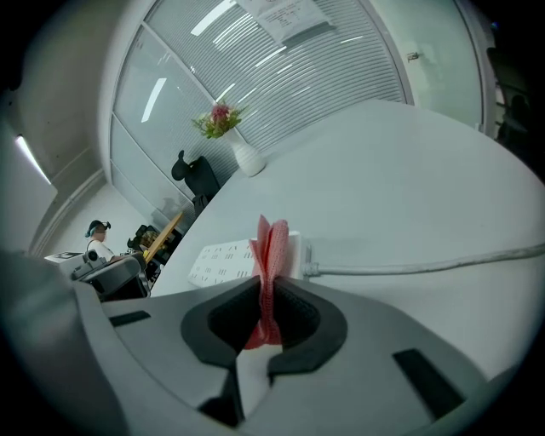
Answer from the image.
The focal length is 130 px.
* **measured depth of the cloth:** 99 millimetres
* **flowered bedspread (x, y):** Not in the image
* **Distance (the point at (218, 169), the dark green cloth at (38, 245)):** Not in the image
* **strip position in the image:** (223, 260)
